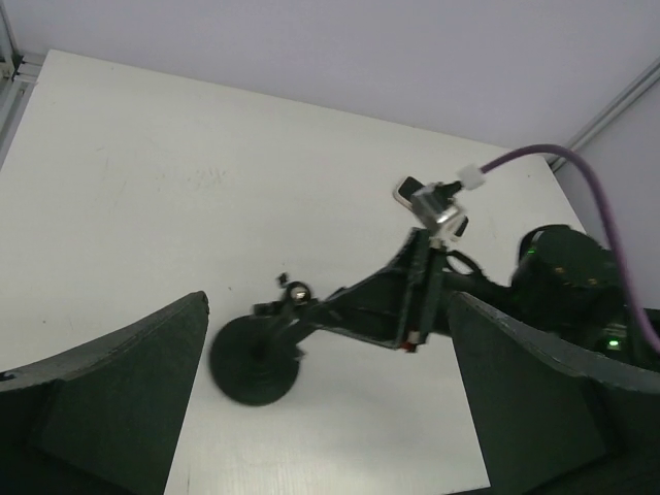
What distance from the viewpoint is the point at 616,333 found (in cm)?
30.6

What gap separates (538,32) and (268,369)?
0.771 metres

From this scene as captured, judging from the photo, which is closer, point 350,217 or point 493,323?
point 493,323

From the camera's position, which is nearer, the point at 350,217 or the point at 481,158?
the point at 350,217

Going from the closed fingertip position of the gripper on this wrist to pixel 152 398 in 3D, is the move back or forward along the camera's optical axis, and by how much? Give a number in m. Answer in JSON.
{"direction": "back", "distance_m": 0.046}

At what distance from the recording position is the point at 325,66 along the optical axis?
0.754 meters

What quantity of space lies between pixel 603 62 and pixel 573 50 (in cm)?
8.9

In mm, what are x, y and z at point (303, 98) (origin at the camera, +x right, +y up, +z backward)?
(-58, 311, -807)

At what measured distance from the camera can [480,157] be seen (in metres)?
0.933

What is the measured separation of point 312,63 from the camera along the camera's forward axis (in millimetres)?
744

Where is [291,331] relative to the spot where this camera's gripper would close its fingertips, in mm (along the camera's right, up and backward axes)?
(-34, -51, -206)

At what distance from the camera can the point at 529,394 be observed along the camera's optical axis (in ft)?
0.290

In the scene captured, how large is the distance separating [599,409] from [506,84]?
92.5 cm

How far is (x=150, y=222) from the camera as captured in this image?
1.801ft

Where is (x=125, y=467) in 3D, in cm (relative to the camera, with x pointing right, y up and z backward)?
(-4.7, -4.9, -9.1)

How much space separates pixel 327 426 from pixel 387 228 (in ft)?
1.138

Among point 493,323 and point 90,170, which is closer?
point 493,323

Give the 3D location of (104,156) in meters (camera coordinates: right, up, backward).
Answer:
(-0.330, 0.142, -0.581)

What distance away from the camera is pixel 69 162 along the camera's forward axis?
555mm

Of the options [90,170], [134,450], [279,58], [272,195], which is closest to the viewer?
[134,450]

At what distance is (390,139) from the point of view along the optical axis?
2.778 feet

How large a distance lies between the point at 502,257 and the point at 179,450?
631mm

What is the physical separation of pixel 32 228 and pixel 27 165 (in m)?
0.103

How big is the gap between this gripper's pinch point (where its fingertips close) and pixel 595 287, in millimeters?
216

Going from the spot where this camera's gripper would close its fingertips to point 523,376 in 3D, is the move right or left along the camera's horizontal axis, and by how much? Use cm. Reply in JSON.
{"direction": "right", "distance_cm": 4.5}

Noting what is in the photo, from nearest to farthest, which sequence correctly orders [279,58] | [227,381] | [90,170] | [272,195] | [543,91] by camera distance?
[227,381]
[90,170]
[272,195]
[279,58]
[543,91]

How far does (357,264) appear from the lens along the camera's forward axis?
63.3cm
